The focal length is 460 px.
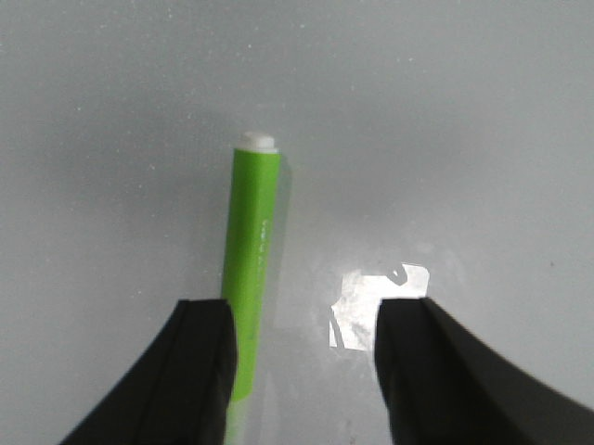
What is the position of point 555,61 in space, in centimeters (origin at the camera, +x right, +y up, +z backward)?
(9.0, 5.2, -15.9)

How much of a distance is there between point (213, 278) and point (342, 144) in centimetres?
7.1

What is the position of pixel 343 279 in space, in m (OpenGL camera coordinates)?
(0.019, -0.026, -0.175)

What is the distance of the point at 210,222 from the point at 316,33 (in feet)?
0.26

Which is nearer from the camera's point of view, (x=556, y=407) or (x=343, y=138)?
(x=556, y=407)

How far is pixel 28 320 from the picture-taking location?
0.594ft

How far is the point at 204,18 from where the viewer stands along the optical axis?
0.524 feet

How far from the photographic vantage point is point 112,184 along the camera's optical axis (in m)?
0.17

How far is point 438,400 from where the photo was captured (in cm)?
7.8

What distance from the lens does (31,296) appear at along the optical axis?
0.18 meters

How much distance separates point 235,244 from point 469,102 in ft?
0.32

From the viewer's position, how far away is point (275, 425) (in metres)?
0.19

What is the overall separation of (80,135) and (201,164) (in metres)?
0.04

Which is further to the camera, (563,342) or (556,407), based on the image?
(563,342)

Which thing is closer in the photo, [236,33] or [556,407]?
[556,407]

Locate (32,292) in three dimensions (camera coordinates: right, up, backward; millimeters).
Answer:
(-101, -31, -179)

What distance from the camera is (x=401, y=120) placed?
0.538 ft

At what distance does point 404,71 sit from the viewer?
0.529 ft

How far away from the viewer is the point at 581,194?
0.17 meters

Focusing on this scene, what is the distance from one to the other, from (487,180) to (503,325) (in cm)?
5.7

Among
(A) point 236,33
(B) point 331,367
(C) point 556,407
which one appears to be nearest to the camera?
(C) point 556,407

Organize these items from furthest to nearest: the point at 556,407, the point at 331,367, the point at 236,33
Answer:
the point at 331,367
the point at 236,33
the point at 556,407

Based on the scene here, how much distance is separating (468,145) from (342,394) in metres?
0.11
